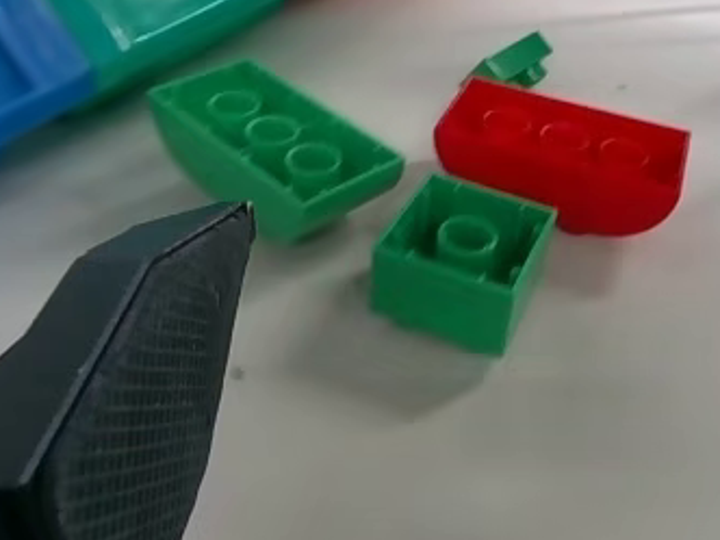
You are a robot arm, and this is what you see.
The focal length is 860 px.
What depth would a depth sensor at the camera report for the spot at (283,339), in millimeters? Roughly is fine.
roughly 180 millimeters
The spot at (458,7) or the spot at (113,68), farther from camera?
the spot at (458,7)
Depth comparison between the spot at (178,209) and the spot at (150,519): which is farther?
the spot at (178,209)
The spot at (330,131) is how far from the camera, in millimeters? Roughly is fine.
roughly 208 millimeters
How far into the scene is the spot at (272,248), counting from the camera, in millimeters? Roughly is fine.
roughly 202 millimeters
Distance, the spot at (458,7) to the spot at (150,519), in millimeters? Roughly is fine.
roughly 268 millimeters
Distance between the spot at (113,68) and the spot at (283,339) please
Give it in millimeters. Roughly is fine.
roughly 81 millimeters
